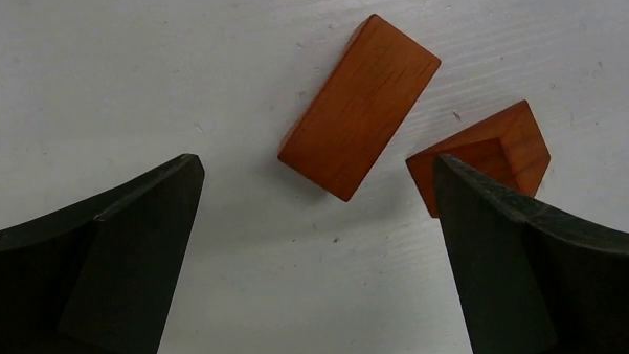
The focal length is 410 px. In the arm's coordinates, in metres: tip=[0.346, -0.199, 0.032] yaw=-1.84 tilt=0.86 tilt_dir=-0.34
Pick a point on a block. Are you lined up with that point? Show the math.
Block: at (384, 70)
Going straight down, the gripper lands at: (314, 162)
Offset right in the image: about 0.023 m
Offset up in the image: about 0.032 m
Image right, in the arm's axes = (cos(yaw), sin(yaw)) = (cos(-1.84), sin(-1.84)) = (-0.266, -0.964)
Image up, in the arm's axes = (-sin(yaw), cos(yaw)) = (0.964, -0.266)
Move = offset right * image right + offset up * image up = 0.023 * (-0.266, -0.964) + 0.032 * (0.964, -0.266) = (0.025, -0.031) m
Goal = tip + move = (0.346, -0.199) + (0.025, -0.031) = (0.371, -0.230) m
Length of the move = sqrt(0.025^2 + (-0.031)^2) = 0.040 m
Lined up (within 0.02 m)? 0.040 >= 0.02, so no
